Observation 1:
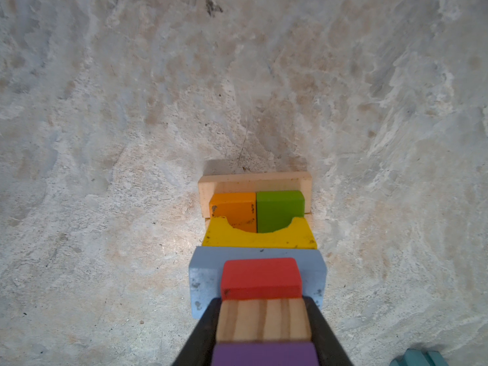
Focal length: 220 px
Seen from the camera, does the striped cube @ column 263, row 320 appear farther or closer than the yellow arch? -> closer
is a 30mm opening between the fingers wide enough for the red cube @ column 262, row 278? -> Yes
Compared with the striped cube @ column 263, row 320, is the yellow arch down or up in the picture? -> up
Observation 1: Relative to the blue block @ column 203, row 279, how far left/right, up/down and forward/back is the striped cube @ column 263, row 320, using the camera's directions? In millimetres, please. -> right 26, down 2, back 25
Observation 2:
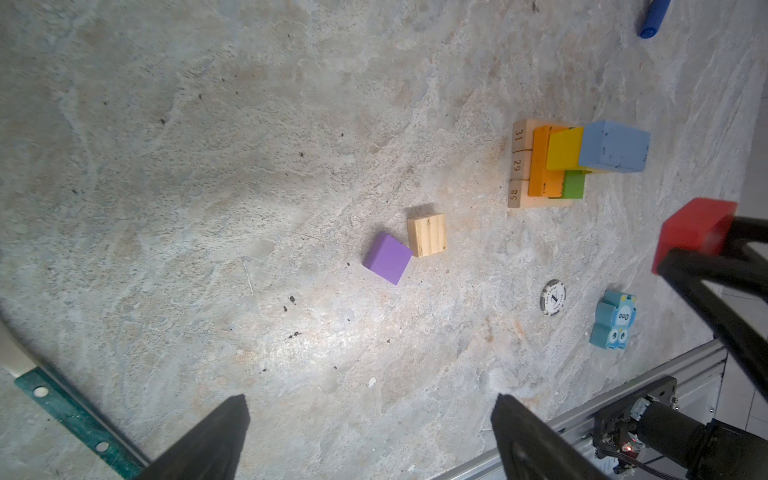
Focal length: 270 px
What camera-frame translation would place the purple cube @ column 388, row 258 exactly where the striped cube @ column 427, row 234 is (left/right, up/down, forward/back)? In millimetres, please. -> right 33, up 19, forward 11
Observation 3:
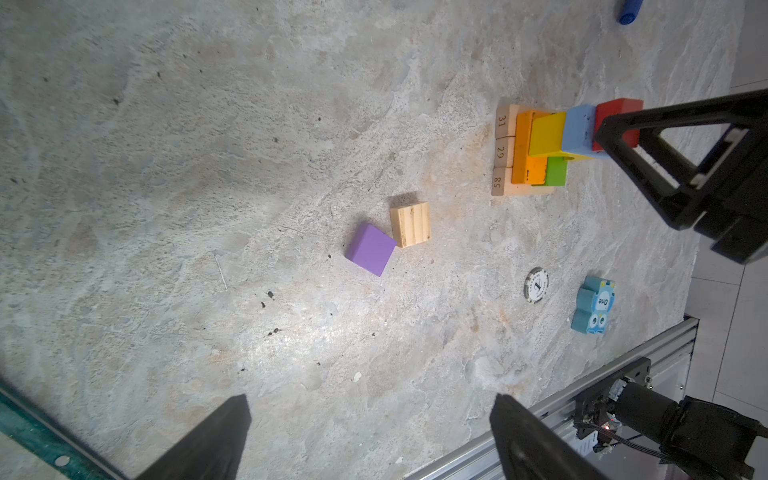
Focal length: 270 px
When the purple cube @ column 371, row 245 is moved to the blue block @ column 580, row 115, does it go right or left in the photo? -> right
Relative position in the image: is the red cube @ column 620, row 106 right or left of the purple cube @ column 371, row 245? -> right
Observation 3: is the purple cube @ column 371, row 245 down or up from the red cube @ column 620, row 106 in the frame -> down
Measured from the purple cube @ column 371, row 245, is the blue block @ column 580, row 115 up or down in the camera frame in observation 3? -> up
